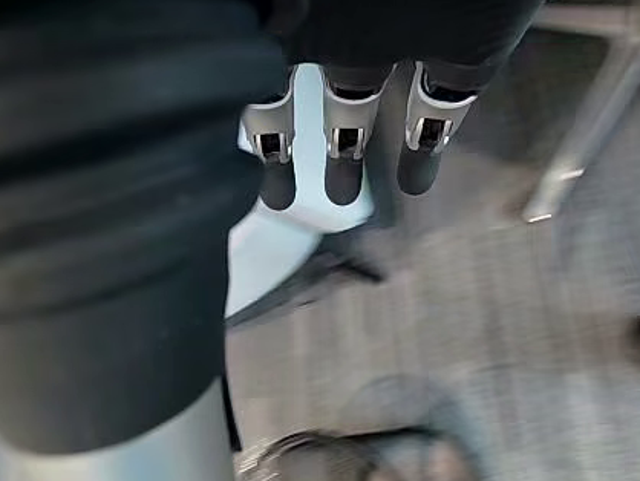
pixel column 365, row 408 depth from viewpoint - 68.7 cm
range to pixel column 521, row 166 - 60.5 cm
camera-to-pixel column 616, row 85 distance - 50.4 cm
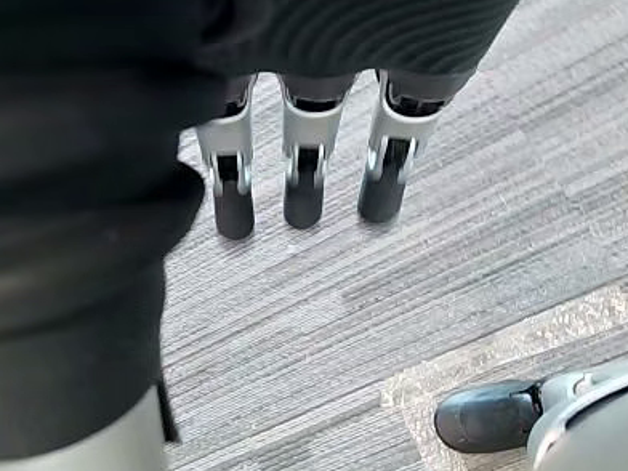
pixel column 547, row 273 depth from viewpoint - 55.1 cm
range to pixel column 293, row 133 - 14.8 cm
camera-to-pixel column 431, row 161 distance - 61.0 cm
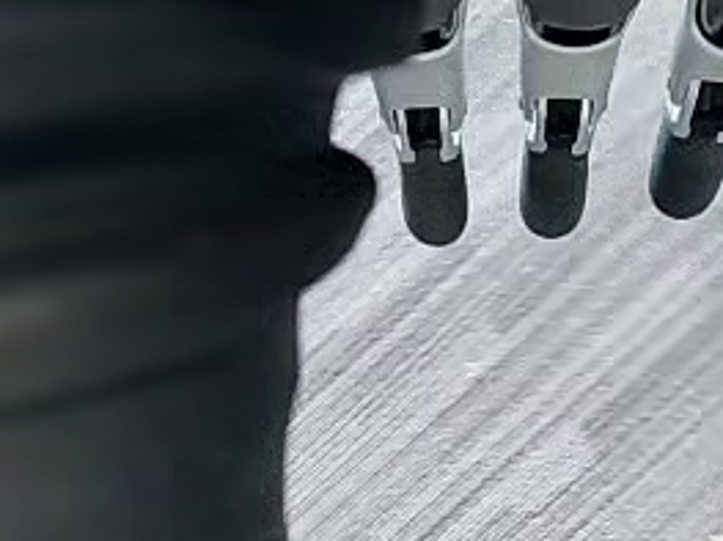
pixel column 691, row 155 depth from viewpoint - 15.2 cm
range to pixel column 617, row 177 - 57.9 cm
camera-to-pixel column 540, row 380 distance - 57.7 cm
